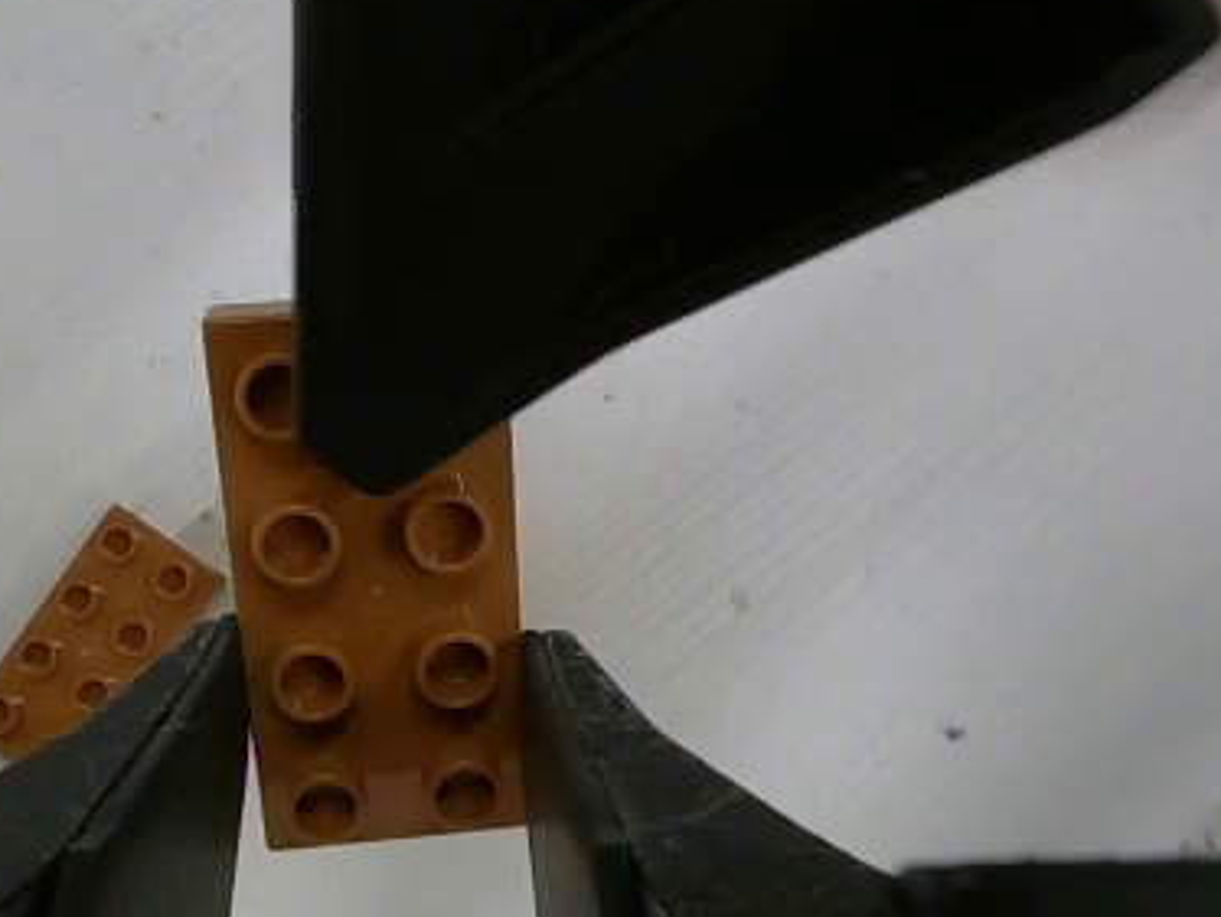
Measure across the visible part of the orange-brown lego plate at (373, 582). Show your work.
Real size ≈ 3.1 cm
Opposite edges: (233, 582), (518, 550)
Size in pixels = sqrt((518 - 233)^2 + (582 - 550)^2) = 287 px
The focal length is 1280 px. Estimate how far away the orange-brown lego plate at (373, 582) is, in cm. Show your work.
Depth = focal length * real size / size in pixels = 1280 * 3.1 / 287 = 13.8 cm
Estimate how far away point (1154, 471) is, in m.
0.320
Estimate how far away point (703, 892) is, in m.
0.072
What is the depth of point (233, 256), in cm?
32.5
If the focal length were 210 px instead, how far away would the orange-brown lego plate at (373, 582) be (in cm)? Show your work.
Depth = focal length * real size / size in pixels = 210 * 3.1 / 287 = 2.3 cm
